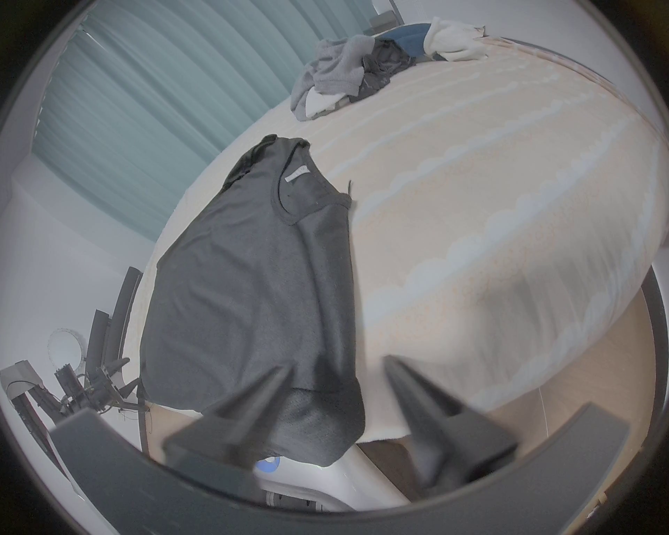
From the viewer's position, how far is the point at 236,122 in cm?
108.5

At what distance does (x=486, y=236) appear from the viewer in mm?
85

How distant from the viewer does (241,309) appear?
16.2cm

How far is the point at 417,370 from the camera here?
8.1 cm

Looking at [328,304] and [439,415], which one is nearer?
[439,415]

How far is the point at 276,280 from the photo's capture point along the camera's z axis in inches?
5.98

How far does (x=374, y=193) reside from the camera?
145 millimetres

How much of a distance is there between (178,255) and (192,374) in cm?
32.4

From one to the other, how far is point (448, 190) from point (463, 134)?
0.277ft

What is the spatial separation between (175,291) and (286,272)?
12.30 inches

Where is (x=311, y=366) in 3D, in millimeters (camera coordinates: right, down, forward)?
(-17, 73, 123)

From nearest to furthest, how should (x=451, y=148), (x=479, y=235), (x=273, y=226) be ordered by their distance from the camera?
1. (x=479, y=235)
2. (x=451, y=148)
3. (x=273, y=226)

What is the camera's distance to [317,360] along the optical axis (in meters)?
0.12

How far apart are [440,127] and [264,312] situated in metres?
0.25

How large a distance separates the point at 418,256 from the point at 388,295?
3.0 cm

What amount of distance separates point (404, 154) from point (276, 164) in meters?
0.21

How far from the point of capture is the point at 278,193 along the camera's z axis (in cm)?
21.6

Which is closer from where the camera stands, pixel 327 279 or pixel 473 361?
pixel 473 361

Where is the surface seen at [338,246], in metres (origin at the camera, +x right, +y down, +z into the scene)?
(0.003, -0.015, 0.132)

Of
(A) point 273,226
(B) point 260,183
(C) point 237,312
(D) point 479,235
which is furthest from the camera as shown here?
(B) point 260,183

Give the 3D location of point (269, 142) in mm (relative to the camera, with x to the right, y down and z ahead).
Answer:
(-133, -257, 314)

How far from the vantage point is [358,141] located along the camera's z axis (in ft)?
0.65

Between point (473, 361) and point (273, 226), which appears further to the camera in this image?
point (273, 226)
